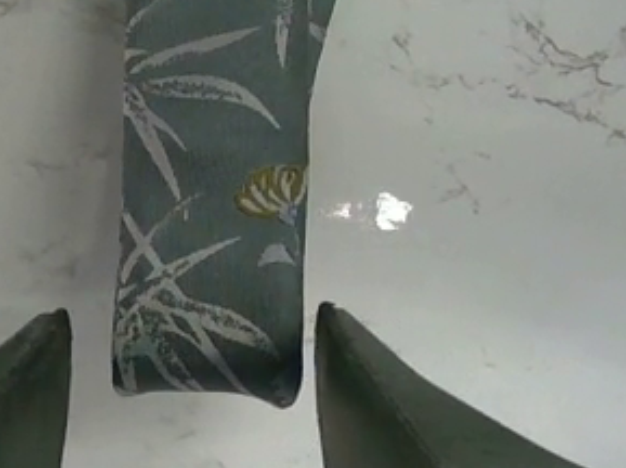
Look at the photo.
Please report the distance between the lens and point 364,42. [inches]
6.8 inches

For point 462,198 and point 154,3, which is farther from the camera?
point 462,198

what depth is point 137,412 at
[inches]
7.1 inches

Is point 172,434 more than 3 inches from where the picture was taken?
yes

